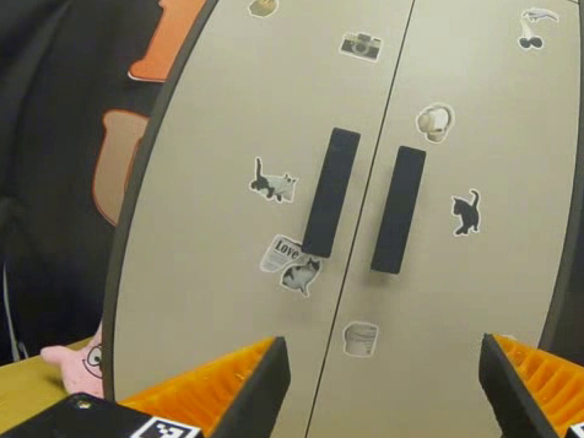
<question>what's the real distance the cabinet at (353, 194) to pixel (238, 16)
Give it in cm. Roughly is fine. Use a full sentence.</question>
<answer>Measured in 3D, the distance from the cabinet at (353, 194) to pixel (238, 16) is 32 centimetres.</answer>
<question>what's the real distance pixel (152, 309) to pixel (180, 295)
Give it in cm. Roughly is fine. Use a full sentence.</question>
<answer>Measured in 3D, the distance from pixel (152, 309) to pixel (180, 295) is 5 centimetres.</answer>
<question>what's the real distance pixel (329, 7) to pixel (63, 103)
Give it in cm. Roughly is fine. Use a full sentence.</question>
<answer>Measured in 3D, the distance from pixel (329, 7) to pixel (63, 103) is 91 centimetres.</answer>
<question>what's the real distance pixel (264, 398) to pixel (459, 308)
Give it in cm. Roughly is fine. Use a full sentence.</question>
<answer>Measured in 3D, the distance from pixel (264, 398) to pixel (459, 308) is 38 centimetres.</answer>
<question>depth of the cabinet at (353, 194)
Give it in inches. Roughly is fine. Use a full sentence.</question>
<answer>Measured from the camera, the cabinet at (353, 194) is 18 inches away.</answer>
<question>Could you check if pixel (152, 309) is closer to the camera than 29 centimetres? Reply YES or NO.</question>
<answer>NO</answer>
